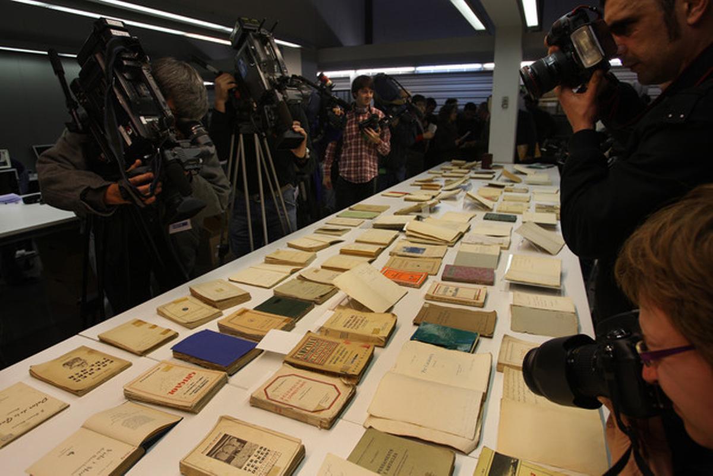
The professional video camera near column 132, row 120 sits 131.2 cm from the camera.
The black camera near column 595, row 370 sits 73.8 cm from the camera.
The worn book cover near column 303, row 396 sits 100.4 cm from the camera.
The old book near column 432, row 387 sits 101.9 cm from the camera.
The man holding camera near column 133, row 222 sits 156.2 cm from the camera.
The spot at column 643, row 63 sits 105.2 cm from the camera.
